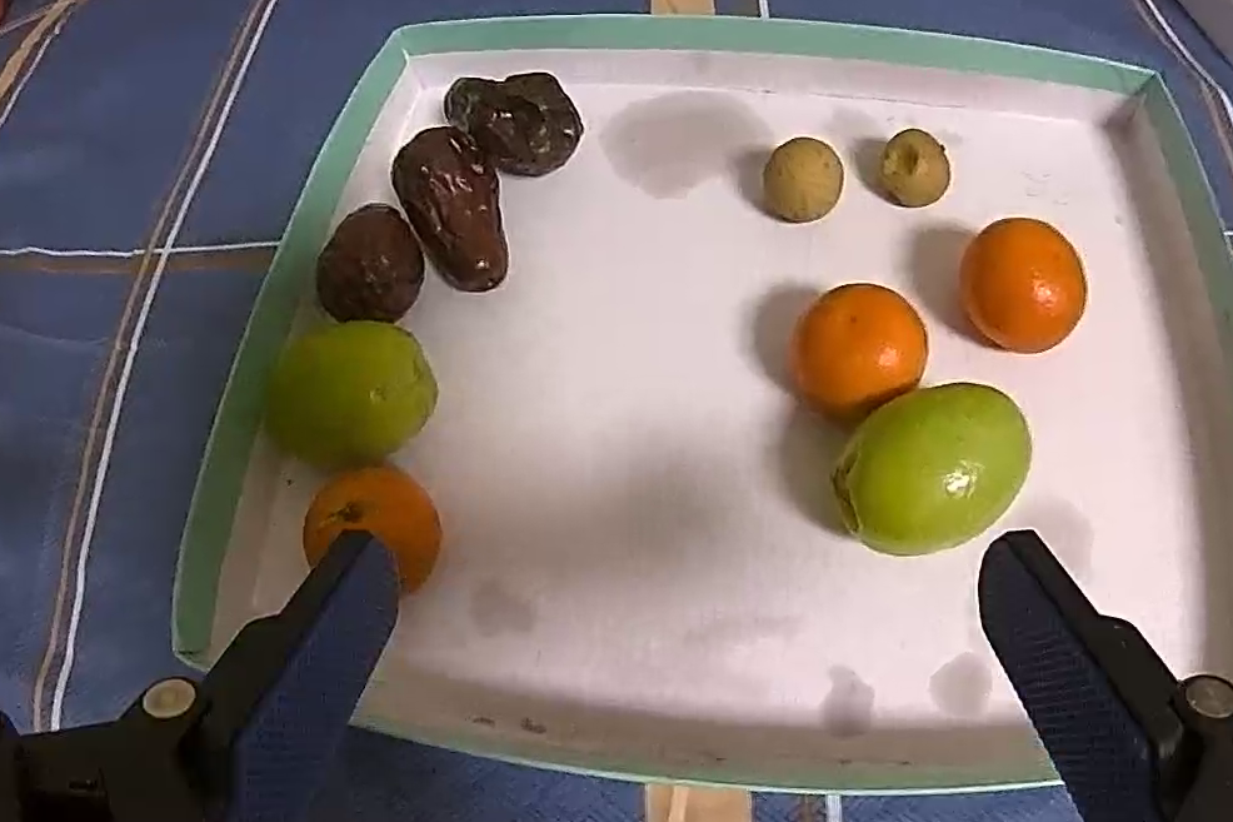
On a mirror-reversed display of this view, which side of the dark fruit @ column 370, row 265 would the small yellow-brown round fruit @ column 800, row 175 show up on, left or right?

left

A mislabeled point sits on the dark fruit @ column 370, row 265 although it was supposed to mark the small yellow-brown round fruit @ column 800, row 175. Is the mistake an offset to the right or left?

left

